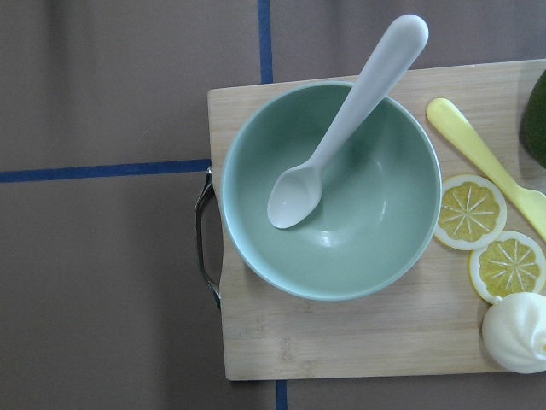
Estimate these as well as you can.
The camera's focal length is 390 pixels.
The green bowl @ (375, 213) is at a depth of 28.5 centimetres.
The z-distance from the camera to the wooden board @ (341, 342) is 31.9 centimetres.
The distance from the wooden board @ (341, 342) to the white spoon @ (349, 111) is 18.6 centimetres.
From where the picture was taken, the white spoon @ (349, 111) is about 24.1 centimetres away.
The vector from the green bowl @ (375, 213) to the spot at (216, 190) has a length of 12.9 centimetres.
